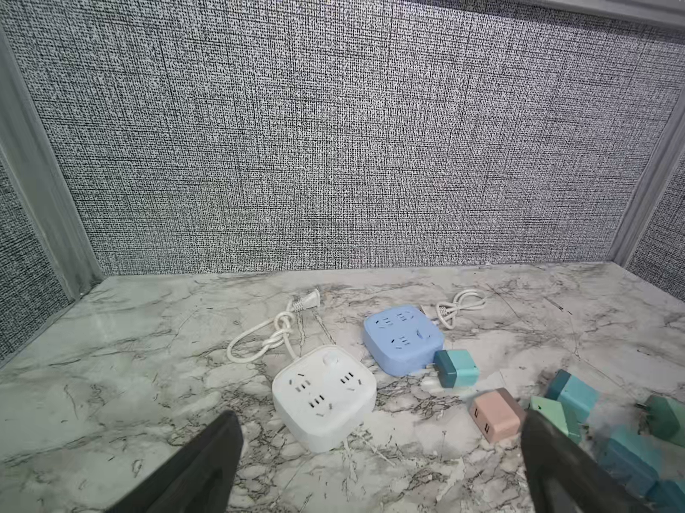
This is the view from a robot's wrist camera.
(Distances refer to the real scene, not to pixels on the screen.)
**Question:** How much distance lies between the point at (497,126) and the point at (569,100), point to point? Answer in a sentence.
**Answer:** Going straight from the point at (497,126) to the point at (569,100) covers 153 mm.

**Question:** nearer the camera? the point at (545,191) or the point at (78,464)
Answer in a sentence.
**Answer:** For the point at (545,191) versus the point at (78,464), closer to the camera is the point at (78,464).

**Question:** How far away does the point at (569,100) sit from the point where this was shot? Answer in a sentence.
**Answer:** The distance between the lens and the point at (569,100) is 535 mm.

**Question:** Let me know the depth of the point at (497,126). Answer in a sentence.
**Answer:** Judging by eye, the point at (497,126) is 553 mm from the camera.

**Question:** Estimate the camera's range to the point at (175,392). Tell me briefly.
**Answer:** The point at (175,392) sits 359 mm from the camera.

